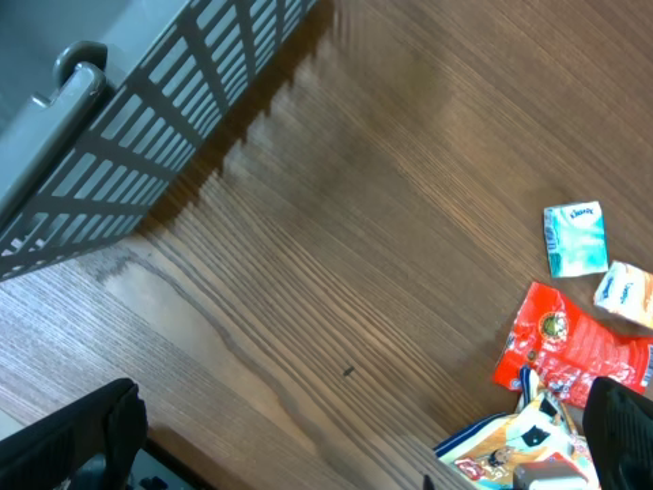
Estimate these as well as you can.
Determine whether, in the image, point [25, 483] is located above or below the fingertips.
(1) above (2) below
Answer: 2
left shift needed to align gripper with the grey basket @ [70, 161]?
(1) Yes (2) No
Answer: 1
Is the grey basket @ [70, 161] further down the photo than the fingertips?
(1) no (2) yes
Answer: 1
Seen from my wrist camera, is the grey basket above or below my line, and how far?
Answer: up: 2.0cm
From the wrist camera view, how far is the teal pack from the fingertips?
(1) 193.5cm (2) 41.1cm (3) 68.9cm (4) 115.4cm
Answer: 2
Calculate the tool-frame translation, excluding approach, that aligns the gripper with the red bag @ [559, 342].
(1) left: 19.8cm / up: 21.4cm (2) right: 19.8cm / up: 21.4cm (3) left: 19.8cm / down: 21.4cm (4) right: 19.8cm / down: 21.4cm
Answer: 4
